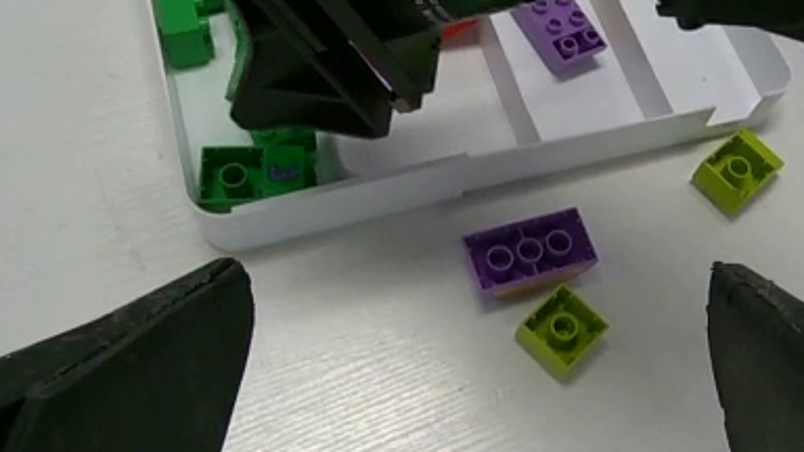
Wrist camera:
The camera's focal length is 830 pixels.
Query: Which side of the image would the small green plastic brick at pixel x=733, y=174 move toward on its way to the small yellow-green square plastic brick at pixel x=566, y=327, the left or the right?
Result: Left
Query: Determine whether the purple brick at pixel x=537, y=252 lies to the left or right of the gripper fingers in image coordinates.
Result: Right
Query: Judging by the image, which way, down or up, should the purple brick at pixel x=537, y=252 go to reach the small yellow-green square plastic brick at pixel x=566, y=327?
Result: Down
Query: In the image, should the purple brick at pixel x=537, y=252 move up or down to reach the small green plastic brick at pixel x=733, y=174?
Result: Up
